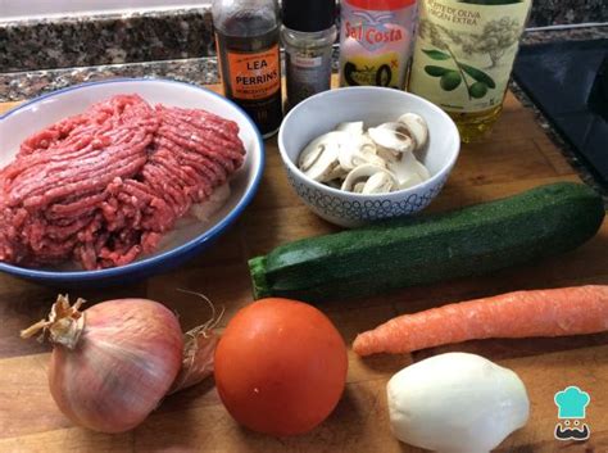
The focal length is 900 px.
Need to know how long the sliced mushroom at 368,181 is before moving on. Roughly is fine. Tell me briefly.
Looks like 37 mm.
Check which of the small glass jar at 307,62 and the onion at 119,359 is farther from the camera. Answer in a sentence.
It would be the small glass jar.
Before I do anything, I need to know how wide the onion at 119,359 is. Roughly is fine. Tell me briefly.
Around 75 mm across.
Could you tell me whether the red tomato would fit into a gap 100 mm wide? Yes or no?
Yes.
